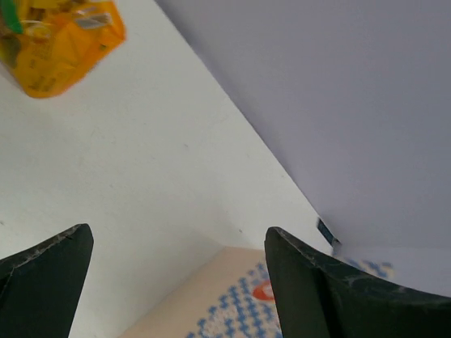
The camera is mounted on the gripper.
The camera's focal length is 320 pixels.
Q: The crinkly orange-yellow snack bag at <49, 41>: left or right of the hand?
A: left
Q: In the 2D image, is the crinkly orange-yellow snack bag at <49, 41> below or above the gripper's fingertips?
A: above
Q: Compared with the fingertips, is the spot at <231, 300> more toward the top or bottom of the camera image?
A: bottom
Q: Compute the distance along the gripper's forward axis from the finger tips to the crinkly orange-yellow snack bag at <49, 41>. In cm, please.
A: ~24.2 cm
